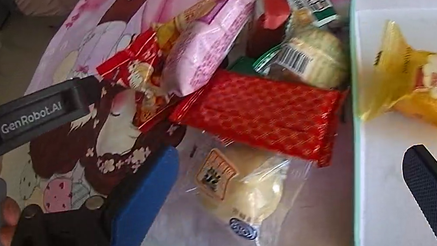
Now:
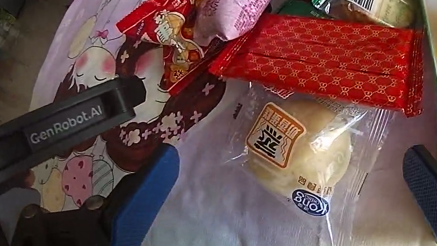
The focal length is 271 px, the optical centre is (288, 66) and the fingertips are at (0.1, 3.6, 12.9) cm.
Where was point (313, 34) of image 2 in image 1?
[254, 92]
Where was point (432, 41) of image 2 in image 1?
[355, 101]
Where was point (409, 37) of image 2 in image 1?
[333, 98]
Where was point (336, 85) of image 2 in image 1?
[265, 138]
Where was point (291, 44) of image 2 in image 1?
[235, 100]
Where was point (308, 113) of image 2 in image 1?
[246, 158]
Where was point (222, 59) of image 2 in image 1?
[181, 108]
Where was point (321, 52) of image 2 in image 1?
[257, 109]
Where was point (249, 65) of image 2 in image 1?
[201, 116]
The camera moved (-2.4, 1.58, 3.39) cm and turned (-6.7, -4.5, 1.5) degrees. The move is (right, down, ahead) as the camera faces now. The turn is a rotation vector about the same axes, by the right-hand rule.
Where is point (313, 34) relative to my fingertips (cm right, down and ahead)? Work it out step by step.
Match in image 1: (254, 92)
Lens distortion: small
With the camera's turn undone = (254, 92) rotated by (6.7, 4.5, -1.5) degrees = (276, 61)
Parallax in x = 276 - 313 = -37 px
Pixels from centre = 276 - 288 = -12 px
Depth = (focal length × move right - pixels from centre × move ahead) / parallax = (271 × (-2.4) - (-12) × 3.39) / (-37) = (-650.4 - (-40.68)) / (-37) = -609.72 / (-37) = 16.5 cm
Right of the camera = (x - centre x) × depth / focal length = (313 - 288) × 16.5 / 271 = 1.5 cm
Down from the camera = (y - centre y) × depth / focal length = (34 - 66) × 16.5 / 271 = -1.9 cm
Offset = (right, down, depth) - fingertips = (1.5, -1.9, 16.5) - (0.1, 3.6, 12.9) = (1.4, -5.5, 3.6) cm
Between the fingers? no
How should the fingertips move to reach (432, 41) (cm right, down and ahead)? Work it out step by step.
Match in image 1: (355, 101)
Lens distortion: too large to triangulate
Depth by eye ≈ 14.2 cm
Right of the camera ≈ 8.4 cm
Down from the camera ≈ -1.4 cm
Offset = (right, down, depth) - fingertips = (8.4, -1.4, 14.2) - (0.1, 3.6, 12.9) = (8.3, -5.0, 1.3) cm
Between the fingers? no
